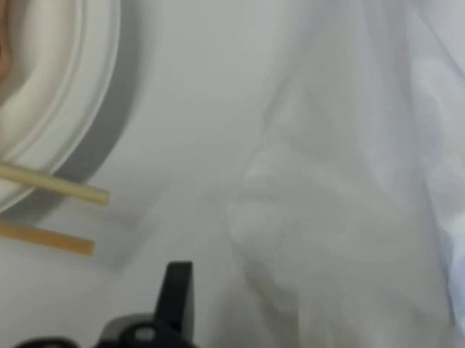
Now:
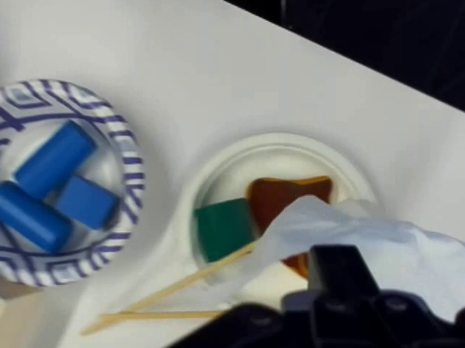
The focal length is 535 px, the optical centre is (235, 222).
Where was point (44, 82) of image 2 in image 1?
out of view
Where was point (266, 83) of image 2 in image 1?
out of view
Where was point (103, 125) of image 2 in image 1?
out of view
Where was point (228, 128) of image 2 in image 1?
out of view
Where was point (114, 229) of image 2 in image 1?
out of view
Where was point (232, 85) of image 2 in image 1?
out of view
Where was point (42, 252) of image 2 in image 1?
out of view
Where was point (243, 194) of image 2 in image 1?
out of view
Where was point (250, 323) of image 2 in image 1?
on the gripper
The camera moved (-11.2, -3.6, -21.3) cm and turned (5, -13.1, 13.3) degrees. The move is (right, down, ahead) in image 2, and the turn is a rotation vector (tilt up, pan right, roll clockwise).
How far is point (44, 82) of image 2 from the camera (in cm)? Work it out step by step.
Match in image 1: out of view, so can't triangulate
Estimated depth ≈ 39.0 cm
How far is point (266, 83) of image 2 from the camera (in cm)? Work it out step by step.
Match in image 1: out of view, so can't triangulate
Estimated depth ≈ 41.5 cm
